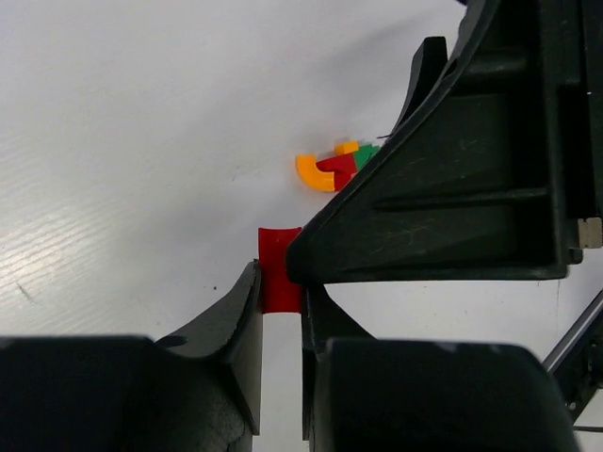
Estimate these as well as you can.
Does the spot at (384,252) lie beyond 15 centimeters of the camera? (yes/no)
Answer: No.
how far away is the spot at (385,186) from the camera in this shot
Use a full sentence.
Answer: Along the camera's viewing axis, the spot at (385,186) is 11 centimeters out.
Estimate, in the real 3D scene, the distance from the spot at (384,252) to the spot at (151,13). Use a full sentence.
Answer: The distance of the spot at (384,252) from the spot at (151,13) is about 27 centimeters.
What distance separates the spot at (268,357) from the camera? Use a full sentence.
Answer: In this image, the depth of the spot at (268,357) is roughly 31 centimeters.
